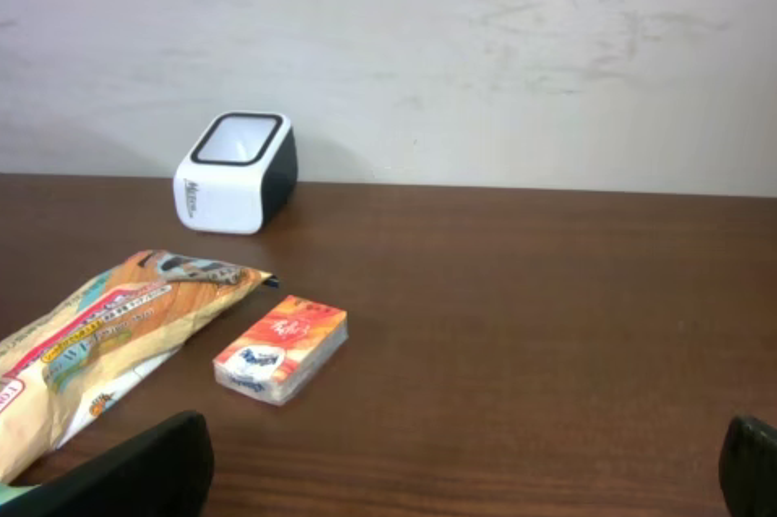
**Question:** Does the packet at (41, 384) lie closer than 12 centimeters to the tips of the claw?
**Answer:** nope

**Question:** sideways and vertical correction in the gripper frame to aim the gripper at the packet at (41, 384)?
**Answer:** 23.0 centimeters to the left / 11.4 centimeters down

